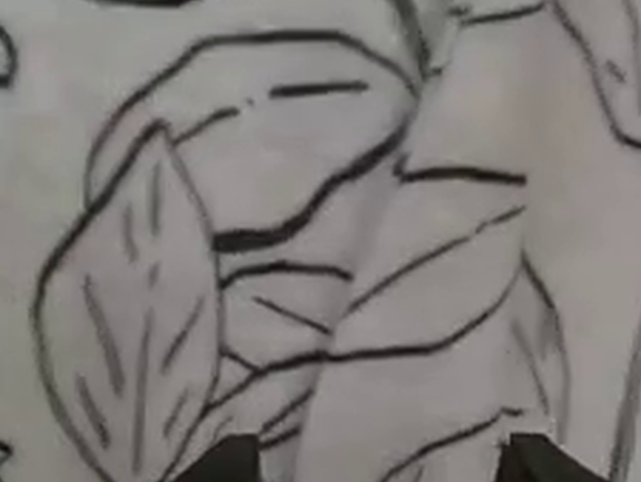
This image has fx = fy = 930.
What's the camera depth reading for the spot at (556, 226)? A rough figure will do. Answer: 14 centimeters
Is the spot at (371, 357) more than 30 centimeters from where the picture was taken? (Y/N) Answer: N
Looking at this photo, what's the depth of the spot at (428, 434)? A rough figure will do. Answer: 13 centimeters
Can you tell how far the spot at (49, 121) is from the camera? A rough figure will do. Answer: 12 centimeters
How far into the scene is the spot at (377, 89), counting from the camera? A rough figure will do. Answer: 13 centimeters
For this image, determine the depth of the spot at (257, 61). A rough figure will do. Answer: 13 centimeters
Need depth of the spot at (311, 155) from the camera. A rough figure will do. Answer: 13 centimeters
